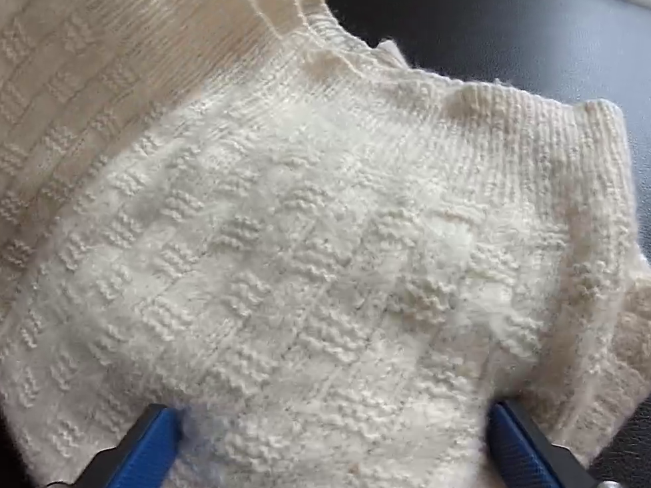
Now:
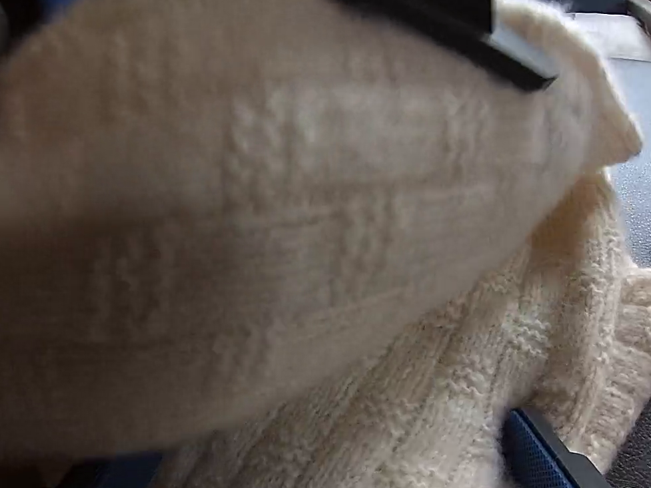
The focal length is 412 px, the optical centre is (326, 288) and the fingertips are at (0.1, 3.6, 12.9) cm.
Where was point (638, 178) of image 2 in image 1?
out of view
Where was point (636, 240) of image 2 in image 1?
[647, 225]
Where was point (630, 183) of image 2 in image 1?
out of view
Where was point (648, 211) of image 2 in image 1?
out of view
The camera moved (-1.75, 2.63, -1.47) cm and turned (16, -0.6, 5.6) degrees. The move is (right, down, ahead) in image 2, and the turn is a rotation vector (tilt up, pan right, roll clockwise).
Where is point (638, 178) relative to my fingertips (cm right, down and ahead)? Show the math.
In image 1: out of view, so can't triangulate
Depth by eye ≈ 19.0 cm
Right of the camera ≈ 18.9 cm
Down from the camera ≈ -6.7 cm
From the fingertips = (right, down, depth) − fingertips = (18.9, -6.7, 19.0) − (0.1, 3.6, 12.9) = (18.8, -10.3, 6.1) cm
Would closing now pinch that exact spot? no
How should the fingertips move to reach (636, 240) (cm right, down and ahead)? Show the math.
In image 1: (647, 225)
Lens distortion: too large to triangulate
Depth by eye ≈ 16.5 cm
Right of the camera ≈ 15.8 cm
Down from the camera ≈ -2.5 cm
From the fingertips = (right, down, depth) − fingertips = (15.8, -2.5, 16.5) − (0.1, 3.6, 12.9) = (15.7, -6.1, 3.6) cm
Would closing now pinch that exact spot? no
